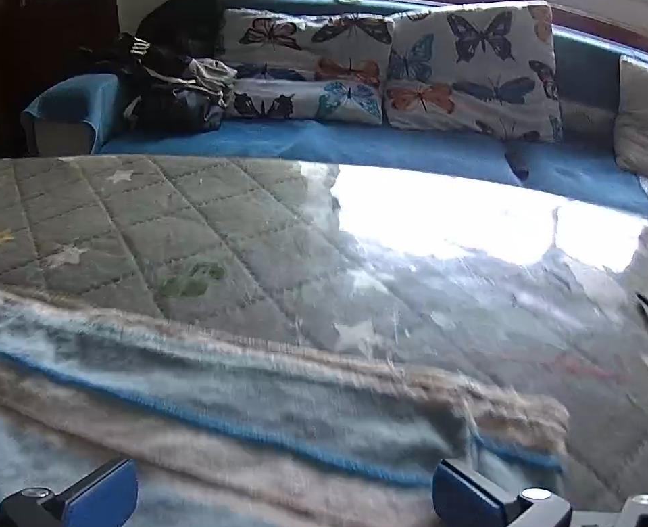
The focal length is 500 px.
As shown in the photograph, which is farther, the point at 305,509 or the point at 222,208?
the point at 222,208

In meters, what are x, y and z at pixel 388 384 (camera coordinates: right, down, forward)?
(0.025, 0.045, 0.186)

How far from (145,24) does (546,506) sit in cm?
196.8

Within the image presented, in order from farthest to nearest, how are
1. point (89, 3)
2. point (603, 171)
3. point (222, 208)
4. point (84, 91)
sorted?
point (89, 3), point (603, 171), point (84, 91), point (222, 208)

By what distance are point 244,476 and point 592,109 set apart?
1.78m

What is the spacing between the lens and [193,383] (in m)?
0.18

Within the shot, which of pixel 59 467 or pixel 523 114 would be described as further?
pixel 523 114

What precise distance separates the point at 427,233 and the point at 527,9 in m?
1.53

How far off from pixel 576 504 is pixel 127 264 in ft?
0.79

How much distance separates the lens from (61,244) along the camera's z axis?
0.28m

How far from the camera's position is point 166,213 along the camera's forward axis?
30.7 centimetres

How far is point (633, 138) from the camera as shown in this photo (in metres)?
1.44

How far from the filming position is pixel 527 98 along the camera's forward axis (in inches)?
58.44

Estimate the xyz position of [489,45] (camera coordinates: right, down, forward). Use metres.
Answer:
(0.539, -0.720, 1.464)

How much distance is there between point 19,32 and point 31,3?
167 mm

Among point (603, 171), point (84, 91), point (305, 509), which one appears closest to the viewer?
point (305, 509)

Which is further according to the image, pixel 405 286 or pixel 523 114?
pixel 523 114

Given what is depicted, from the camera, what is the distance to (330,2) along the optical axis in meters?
1.59

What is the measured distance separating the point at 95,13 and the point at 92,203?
2167 mm

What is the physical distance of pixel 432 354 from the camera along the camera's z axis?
20.7 cm

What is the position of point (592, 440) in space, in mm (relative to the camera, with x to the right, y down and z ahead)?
(107, 65, 168)

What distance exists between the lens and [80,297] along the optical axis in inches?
9.20

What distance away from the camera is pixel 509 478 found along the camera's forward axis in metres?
0.15
